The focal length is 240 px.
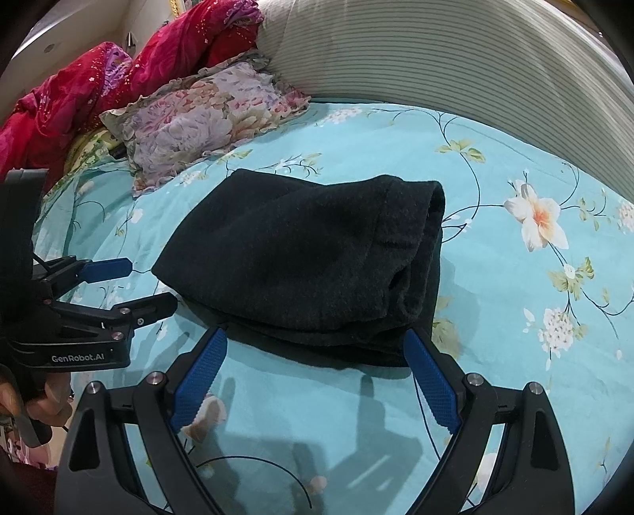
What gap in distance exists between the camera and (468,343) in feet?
0.50

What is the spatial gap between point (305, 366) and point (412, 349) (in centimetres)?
9.5

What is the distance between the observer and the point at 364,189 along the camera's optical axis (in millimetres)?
141

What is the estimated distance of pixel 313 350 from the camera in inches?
6.93

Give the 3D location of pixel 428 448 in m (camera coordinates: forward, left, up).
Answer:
(0.112, -0.076, -0.125)

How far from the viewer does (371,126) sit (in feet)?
1.17

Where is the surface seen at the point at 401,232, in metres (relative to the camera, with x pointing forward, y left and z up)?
(0.127, -0.048, 0.015)

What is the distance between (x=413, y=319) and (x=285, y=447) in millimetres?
122

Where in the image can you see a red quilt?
(119, 75)

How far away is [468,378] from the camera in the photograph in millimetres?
68

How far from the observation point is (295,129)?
1.401 feet

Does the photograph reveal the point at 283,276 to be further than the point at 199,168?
No

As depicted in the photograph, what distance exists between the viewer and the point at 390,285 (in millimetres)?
124

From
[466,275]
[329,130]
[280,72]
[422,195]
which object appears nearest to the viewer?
[422,195]

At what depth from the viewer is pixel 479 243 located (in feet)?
0.68

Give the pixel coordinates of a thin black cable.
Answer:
(235, 456)

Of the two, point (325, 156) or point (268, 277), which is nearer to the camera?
point (268, 277)

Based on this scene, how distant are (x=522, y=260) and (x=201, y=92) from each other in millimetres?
637

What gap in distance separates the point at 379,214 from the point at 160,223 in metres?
0.34
